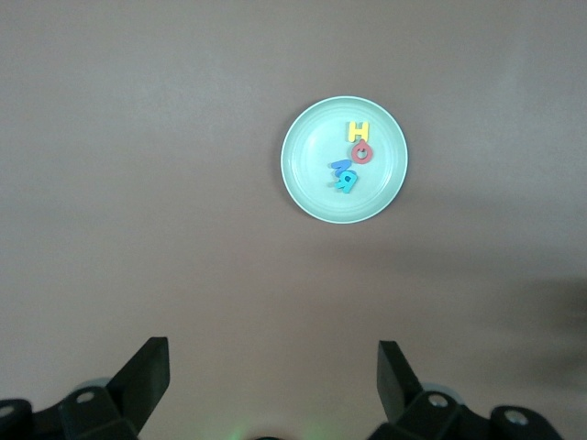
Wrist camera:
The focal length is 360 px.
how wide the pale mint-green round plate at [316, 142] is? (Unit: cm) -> about 20 cm
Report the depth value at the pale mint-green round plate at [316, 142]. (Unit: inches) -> about 23 in
